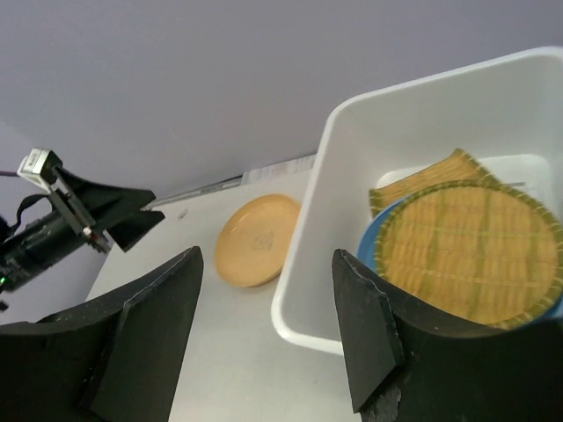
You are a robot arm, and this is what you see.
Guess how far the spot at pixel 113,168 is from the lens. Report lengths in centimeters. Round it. Approximately 93cm.
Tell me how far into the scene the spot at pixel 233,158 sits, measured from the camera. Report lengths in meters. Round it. It's about 0.81m away.
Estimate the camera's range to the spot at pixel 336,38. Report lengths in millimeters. Approximately 525mm.
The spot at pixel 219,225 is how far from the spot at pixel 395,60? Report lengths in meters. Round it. Just about 0.47m.
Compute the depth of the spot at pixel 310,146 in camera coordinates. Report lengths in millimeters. Approximately 733mm.
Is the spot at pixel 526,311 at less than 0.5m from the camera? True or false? True
